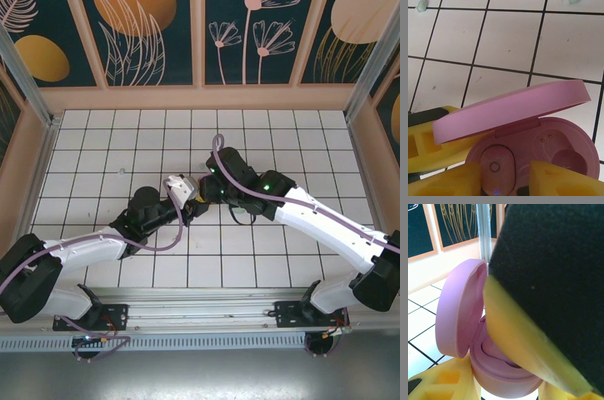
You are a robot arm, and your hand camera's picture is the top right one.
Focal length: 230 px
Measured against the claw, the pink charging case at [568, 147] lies right.
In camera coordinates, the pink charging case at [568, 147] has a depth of ten centimetres.
